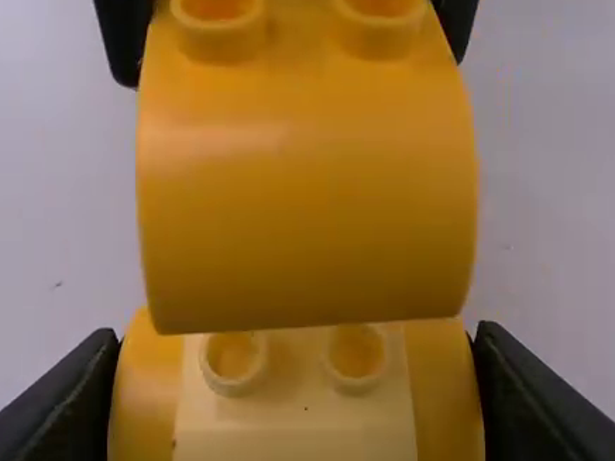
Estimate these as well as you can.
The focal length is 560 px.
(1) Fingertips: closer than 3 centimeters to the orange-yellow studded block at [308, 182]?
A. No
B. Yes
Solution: A. No
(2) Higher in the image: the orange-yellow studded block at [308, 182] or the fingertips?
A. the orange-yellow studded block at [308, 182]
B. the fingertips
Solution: A. the orange-yellow studded block at [308, 182]
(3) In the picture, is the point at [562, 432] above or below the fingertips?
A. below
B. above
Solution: A. below
